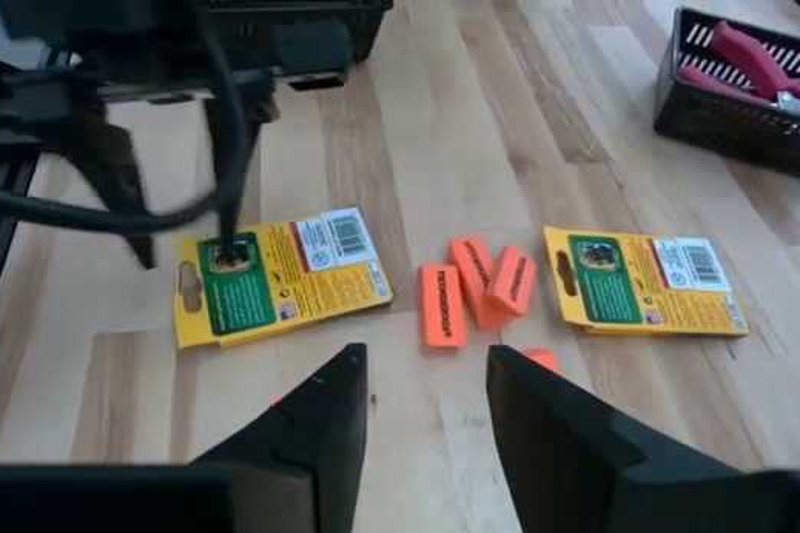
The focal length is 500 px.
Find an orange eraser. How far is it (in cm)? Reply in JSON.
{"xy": [444, 324], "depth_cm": 27.3}
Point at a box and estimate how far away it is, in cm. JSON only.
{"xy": [643, 284], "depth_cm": 30.3}
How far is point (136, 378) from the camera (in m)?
0.251
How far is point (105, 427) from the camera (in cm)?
23.6
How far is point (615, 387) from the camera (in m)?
0.275
